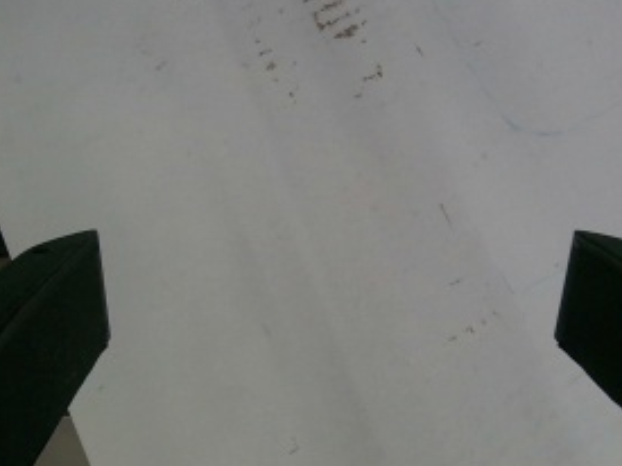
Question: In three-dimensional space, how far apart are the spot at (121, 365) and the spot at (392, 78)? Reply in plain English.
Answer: Roughly 9.2 inches.

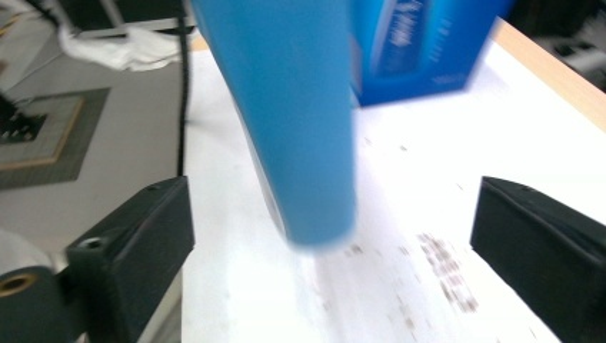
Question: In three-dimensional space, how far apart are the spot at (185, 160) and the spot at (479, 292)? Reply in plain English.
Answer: Roughly 13.1 inches.

